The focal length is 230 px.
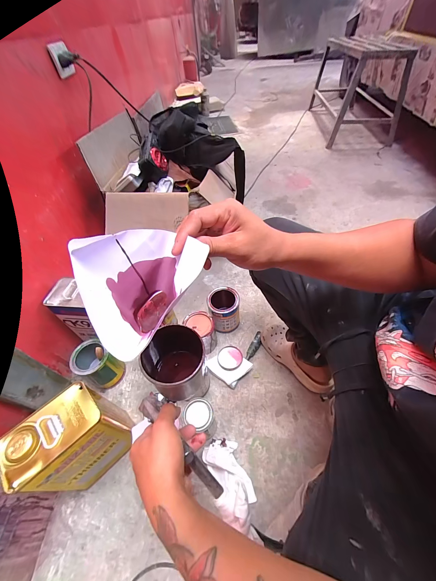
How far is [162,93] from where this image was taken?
1.944 meters

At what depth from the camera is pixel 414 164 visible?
145.3 centimetres

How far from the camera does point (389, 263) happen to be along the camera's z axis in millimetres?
290

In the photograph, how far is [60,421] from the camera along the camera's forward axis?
44.4 cm

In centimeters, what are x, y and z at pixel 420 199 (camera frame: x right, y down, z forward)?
(106.8, -48.0, 124.1)

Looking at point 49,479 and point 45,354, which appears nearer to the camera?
point 49,479

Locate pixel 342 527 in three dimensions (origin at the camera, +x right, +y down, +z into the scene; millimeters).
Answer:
(125, 237, 235)

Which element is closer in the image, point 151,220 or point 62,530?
point 62,530

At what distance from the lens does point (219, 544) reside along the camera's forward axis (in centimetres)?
19.5

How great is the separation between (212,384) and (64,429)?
38.2 centimetres

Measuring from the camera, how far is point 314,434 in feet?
2.006

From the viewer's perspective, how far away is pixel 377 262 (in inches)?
11.42

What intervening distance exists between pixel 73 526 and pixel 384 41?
3.088 metres

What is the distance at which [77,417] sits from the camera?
0.447 meters

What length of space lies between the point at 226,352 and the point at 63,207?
2.196 feet

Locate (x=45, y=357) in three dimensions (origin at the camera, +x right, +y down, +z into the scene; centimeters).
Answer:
(-48.1, 18.8, 65.5)

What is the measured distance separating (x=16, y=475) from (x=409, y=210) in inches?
66.75

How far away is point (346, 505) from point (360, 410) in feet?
0.366

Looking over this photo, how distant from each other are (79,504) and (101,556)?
11.4 centimetres

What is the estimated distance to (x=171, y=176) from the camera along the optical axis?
88.1cm

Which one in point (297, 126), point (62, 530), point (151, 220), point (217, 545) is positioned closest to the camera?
point (217, 545)

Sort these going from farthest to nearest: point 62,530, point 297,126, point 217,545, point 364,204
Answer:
1. point 297,126
2. point 364,204
3. point 62,530
4. point 217,545

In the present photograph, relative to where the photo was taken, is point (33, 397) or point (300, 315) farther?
point (33, 397)
